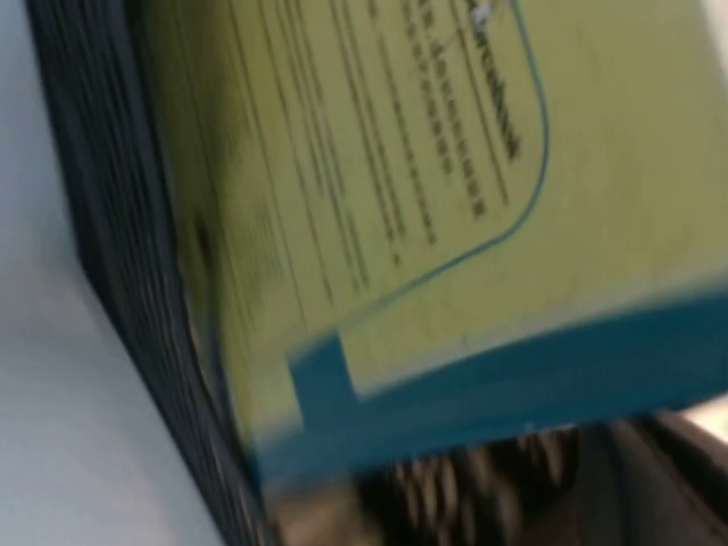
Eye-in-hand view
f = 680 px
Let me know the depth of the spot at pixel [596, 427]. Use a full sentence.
The distance from the camera to the spot at pixel [596, 427] is 0.102 metres.

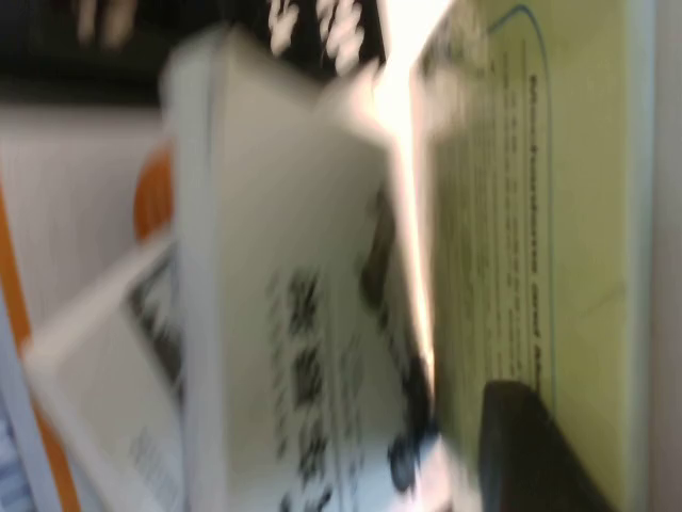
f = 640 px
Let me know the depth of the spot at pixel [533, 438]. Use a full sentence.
The distance from the camera to the spot at pixel [533, 438] is 0.089 metres.

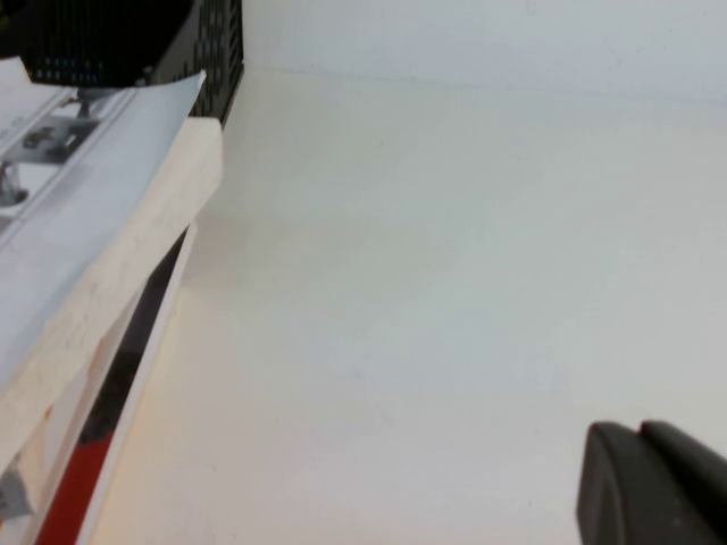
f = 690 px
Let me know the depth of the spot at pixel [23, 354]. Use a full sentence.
The distance from the camera to the spot at pixel [23, 354] is 0.152 metres.

